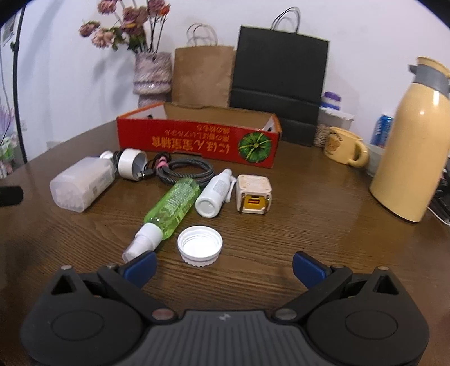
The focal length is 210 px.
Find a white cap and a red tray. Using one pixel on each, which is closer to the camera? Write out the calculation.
White cap: at (200, 245), depth ≈ 18.7 cm
Red tray: at (197, 141), depth ≈ 37.6 cm
Comparison: 18.7 < 37.6
Closer to the camera: white cap
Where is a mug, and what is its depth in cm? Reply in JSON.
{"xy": [345, 149], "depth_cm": 46.3}
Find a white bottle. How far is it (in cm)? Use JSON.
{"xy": [215, 193], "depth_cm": 24.1}
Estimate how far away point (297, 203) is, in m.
0.30
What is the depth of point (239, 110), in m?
0.54
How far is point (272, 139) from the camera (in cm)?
35.1
